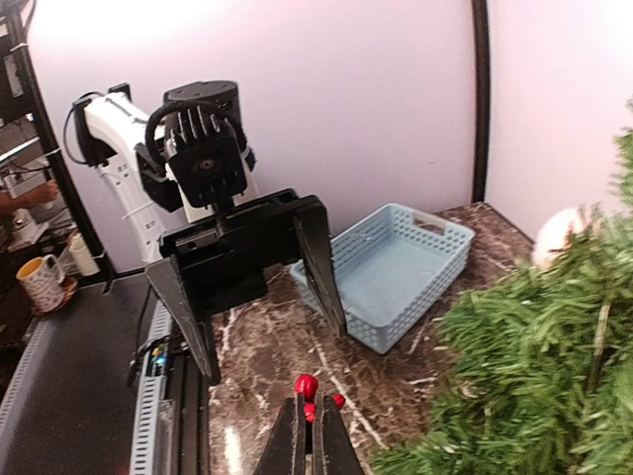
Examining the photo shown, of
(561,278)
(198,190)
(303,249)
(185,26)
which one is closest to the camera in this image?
(561,278)

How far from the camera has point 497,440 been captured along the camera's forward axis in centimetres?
13.5

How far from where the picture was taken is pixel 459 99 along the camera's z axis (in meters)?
0.73

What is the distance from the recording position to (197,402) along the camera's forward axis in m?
0.47

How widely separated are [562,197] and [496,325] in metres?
0.59

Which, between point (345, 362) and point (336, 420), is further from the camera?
point (345, 362)

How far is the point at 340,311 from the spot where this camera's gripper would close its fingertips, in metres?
0.11

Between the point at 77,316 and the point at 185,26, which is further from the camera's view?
the point at 77,316

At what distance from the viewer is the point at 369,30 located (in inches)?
24.20

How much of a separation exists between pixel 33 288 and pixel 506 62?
4.061ft

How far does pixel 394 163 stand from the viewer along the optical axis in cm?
78.9

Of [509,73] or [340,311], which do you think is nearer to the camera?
[340,311]

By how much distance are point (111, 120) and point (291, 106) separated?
395 mm

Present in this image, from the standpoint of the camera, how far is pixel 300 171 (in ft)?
2.48

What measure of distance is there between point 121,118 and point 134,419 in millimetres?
450

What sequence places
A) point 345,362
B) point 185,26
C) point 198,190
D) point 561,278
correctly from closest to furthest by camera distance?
point 561,278 < point 198,190 < point 345,362 < point 185,26

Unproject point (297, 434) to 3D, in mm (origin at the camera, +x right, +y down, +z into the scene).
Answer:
(-2, 47, 71)

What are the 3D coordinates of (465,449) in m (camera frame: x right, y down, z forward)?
(0.085, 0.113, 0.143)

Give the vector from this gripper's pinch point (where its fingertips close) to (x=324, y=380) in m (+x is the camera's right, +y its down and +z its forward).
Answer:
(0.026, 0.161, 0.383)

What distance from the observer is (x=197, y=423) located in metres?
0.43

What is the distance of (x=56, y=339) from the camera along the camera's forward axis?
60.6cm

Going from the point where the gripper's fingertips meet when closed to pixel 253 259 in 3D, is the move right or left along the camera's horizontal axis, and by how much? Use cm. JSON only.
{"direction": "left", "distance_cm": 3.9}

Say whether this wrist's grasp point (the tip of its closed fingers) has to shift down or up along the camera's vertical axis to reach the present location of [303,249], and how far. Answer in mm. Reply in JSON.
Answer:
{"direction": "up", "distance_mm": 45}

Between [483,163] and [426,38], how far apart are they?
362 millimetres

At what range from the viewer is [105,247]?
749 mm

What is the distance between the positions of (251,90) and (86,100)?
1.117 feet

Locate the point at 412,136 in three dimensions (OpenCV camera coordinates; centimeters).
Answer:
(25.3, -24.4, 76.1)
